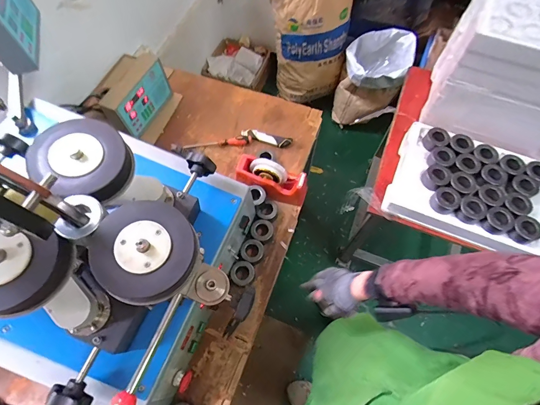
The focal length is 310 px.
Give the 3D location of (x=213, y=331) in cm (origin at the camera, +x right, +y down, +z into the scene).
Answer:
(-13.6, 31.3, 75.8)

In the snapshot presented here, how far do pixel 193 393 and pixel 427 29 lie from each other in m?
1.952

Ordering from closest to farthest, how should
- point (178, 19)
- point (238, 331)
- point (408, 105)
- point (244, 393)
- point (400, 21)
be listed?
1. point (238, 331)
2. point (408, 105)
3. point (244, 393)
4. point (178, 19)
5. point (400, 21)

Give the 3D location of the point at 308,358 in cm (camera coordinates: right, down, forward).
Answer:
(15.0, 61.6, 123.5)

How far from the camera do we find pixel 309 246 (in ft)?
4.928

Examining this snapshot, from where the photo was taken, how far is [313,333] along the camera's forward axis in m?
1.364

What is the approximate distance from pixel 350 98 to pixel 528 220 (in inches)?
43.59

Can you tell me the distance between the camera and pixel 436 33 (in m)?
1.546

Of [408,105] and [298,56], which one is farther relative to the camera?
[298,56]

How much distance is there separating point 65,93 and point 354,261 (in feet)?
4.168

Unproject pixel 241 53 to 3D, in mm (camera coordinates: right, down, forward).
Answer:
(-156, -806, 1696)

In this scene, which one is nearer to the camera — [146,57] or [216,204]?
[216,204]

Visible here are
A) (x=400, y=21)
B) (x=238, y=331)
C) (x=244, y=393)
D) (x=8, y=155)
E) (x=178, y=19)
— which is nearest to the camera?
(x=8, y=155)

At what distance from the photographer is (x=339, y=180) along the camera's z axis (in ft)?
5.449

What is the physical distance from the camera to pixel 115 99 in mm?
866

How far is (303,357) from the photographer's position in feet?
4.130

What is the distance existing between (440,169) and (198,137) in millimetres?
722

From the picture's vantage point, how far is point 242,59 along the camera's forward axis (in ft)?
5.661

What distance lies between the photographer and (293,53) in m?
1.560

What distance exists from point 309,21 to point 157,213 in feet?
4.427

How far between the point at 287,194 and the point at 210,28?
131.2cm

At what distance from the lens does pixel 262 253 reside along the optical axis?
83.0cm

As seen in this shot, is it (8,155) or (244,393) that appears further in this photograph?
(244,393)
